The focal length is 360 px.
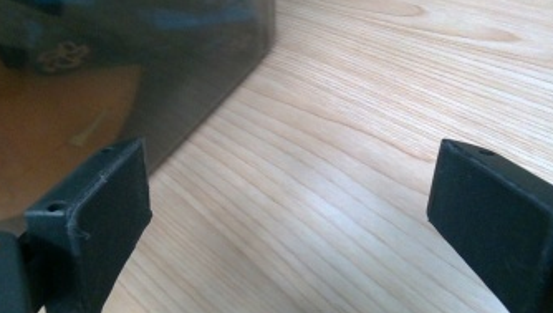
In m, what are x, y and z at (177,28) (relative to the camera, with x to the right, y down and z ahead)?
(-0.043, -0.055, 0.151)

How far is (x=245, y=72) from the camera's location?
0.20 meters

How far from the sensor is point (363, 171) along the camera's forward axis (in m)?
0.16

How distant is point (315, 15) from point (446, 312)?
174 millimetres

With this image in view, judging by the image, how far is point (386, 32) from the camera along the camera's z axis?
0.21 m

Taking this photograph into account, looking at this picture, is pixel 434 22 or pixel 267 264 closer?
pixel 267 264

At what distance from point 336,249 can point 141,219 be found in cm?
7.9

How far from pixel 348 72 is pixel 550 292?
14.2 centimetres

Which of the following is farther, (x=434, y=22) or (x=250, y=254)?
(x=434, y=22)

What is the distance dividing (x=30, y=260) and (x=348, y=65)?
171mm

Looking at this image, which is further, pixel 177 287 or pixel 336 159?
pixel 336 159

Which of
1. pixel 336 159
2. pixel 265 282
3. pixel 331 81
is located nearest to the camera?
pixel 265 282

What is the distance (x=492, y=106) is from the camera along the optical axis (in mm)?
171

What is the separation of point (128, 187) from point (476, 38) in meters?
0.20

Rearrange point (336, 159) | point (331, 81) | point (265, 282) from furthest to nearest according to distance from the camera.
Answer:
point (331, 81), point (336, 159), point (265, 282)

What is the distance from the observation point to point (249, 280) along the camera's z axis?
13.8 centimetres

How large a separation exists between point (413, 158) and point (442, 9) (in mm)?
110

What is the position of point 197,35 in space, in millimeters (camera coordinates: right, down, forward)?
(-36, -56, 161)

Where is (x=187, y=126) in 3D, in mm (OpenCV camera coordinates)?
(-45, -15, 179)

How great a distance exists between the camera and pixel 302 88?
0.624ft

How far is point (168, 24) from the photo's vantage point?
0.478 ft

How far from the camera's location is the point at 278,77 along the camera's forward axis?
0.20m

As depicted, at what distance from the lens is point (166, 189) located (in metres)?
0.16
